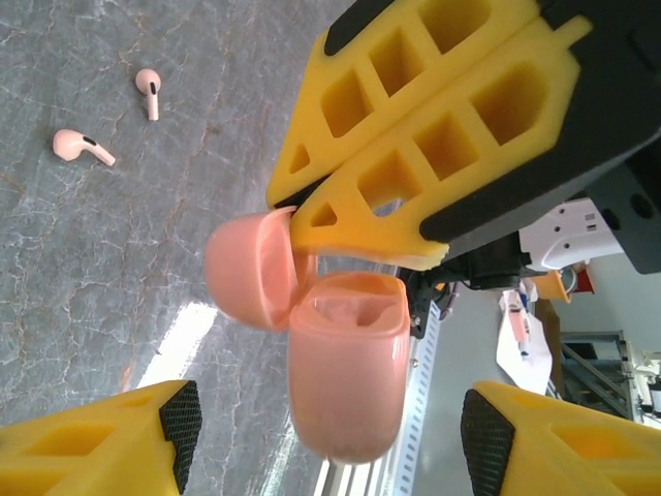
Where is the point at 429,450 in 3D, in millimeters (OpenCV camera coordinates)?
(127, 247, 496)

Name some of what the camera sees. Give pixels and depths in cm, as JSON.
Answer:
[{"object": "salmon-pink charging case", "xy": [346, 372], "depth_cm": 7.0}]

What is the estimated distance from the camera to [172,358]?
0.844 ft

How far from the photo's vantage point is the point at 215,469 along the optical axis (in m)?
0.27

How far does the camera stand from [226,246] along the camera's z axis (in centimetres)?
6.9

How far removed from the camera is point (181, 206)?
27.7 centimetres

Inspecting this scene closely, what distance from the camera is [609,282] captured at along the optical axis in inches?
88.10

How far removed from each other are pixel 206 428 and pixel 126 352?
0.249ft

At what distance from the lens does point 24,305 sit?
201 mm

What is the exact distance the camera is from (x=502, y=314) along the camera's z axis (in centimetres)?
77.8

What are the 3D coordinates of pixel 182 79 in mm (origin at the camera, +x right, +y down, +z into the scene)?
(-103, -123, 292)

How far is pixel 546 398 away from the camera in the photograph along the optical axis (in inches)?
2.98

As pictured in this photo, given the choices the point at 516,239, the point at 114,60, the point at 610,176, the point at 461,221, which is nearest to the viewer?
the point at 461,221

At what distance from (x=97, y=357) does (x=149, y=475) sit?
0.595 feet

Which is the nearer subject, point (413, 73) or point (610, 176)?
point (413, 73)

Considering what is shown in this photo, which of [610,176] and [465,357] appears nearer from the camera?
[610,176]

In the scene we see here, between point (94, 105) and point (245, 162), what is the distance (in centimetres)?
11.5

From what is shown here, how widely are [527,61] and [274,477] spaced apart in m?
0.32
